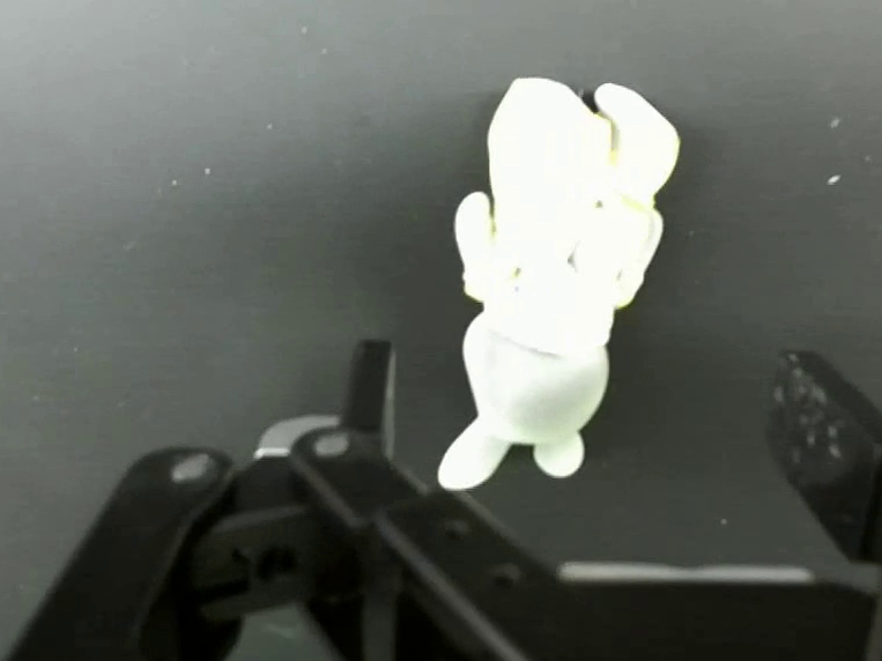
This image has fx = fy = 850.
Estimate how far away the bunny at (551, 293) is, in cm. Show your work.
True size ≈ 3.9 cm
Edge pixels: (461, 261), (613, 315)
Size in the image = √((613 - 461)² + (315 - 261)²) = 161 px
Distance from the camera = focal length · true size / size in the image = 850 · 3.9 / 161 = 20.6 cm
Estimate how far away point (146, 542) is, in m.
0.097
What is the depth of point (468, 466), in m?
0.229
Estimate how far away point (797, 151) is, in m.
0.199
